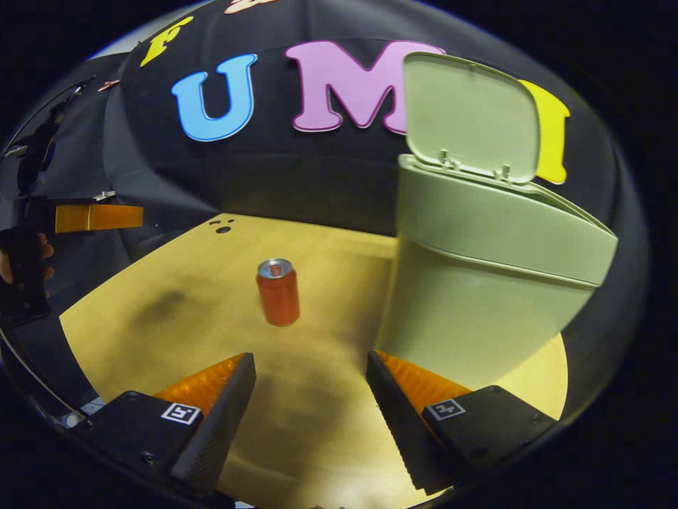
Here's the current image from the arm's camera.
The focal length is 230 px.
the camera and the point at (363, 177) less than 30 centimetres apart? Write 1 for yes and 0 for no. 0
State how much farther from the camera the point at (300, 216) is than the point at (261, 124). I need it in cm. 23.8 centimetres
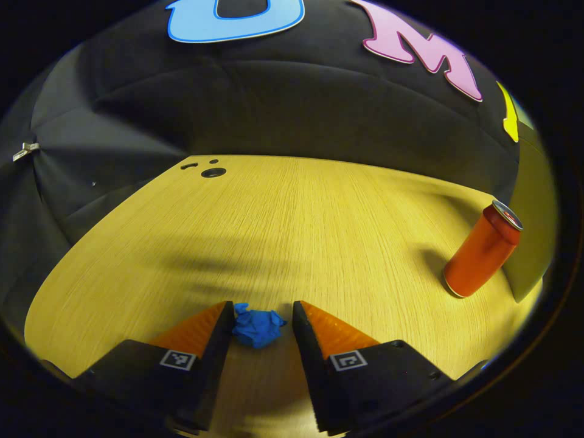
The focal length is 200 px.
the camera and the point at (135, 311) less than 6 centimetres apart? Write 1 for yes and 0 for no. 0
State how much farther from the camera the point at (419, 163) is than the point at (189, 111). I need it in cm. 9.2 centimetres
